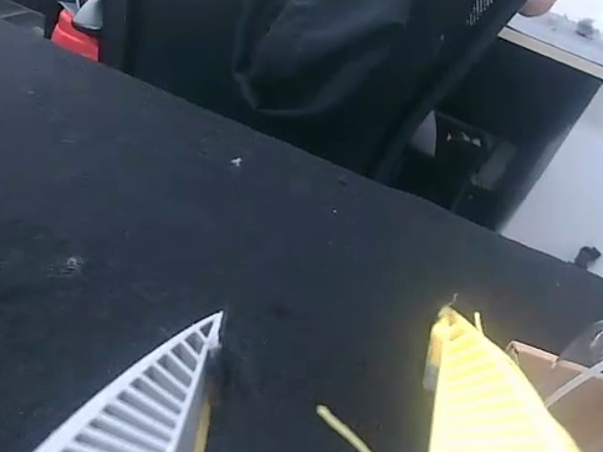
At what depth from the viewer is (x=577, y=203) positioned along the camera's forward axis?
1.91 metres

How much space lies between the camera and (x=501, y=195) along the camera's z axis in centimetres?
201.5

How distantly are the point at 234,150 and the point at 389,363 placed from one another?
210 mm

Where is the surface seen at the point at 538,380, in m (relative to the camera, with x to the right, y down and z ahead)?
(0.101, 0.066, 0.242)

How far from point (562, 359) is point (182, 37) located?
59.6 centimetres

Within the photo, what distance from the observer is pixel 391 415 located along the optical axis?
0.895 ft

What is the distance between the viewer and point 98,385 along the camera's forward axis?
0.23 m

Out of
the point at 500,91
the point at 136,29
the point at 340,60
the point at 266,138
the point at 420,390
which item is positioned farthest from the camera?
the point at 500,91

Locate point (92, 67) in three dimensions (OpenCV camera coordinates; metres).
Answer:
(-0.174, -0.132, 0.472)

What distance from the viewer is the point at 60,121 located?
1.286ft

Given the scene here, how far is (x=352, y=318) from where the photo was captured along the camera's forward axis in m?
0.32

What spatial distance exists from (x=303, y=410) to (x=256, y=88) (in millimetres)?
413

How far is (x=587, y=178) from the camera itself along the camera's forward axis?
188.7 centimetres

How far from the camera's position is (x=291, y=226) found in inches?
14.79

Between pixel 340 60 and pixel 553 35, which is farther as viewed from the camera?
pixel 553 35

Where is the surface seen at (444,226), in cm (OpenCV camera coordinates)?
(11.1, 0.1, 43.9)

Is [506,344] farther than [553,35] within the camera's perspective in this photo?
No

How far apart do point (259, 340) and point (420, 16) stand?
1.616ft

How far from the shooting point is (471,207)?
207.2cm

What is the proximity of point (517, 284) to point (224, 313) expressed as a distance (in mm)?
223

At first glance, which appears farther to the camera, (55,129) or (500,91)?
(500,91)

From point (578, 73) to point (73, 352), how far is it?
1.86 m

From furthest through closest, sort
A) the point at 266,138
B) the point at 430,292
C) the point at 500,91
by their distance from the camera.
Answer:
the point at 500,91 > the point at 266,138 > the point at 430,292
